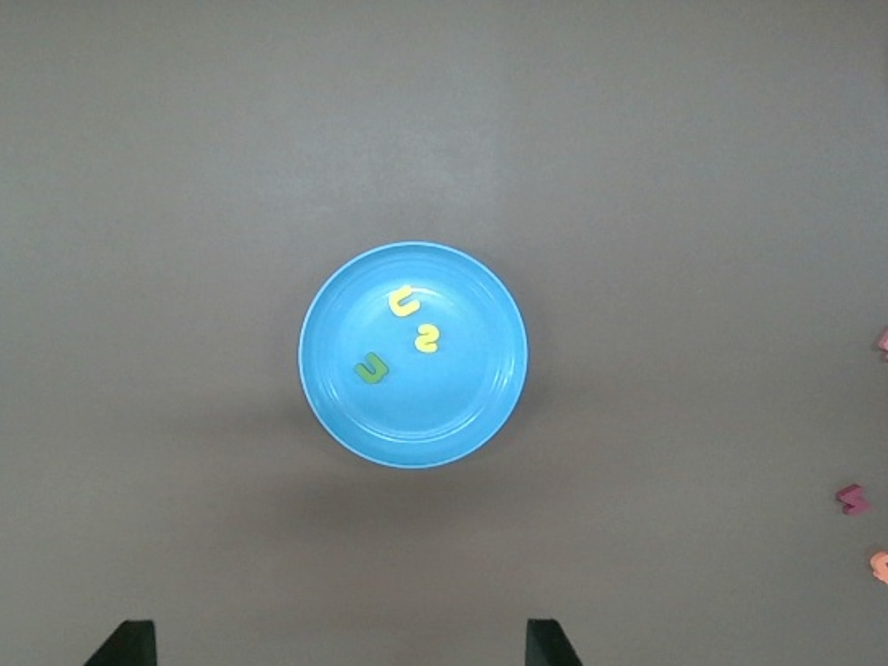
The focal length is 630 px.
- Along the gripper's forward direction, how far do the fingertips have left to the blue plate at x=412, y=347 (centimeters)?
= 40.1
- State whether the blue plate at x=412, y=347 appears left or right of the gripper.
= right
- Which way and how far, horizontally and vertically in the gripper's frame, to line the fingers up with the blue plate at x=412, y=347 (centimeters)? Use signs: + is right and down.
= [3.6, -7.0]
